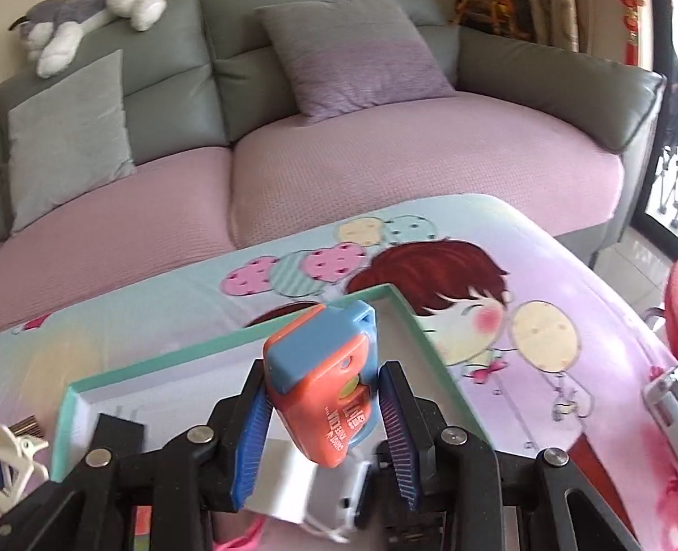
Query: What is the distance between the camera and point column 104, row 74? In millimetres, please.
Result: about 647 mm
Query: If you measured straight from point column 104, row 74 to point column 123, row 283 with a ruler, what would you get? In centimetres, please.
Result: about 68.1 cm
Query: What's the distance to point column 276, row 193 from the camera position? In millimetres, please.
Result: about 501 mm
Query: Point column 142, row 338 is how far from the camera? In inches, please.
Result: about 11.7 in
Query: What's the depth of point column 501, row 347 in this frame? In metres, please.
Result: about 0.233 m
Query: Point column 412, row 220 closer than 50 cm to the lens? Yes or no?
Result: yes
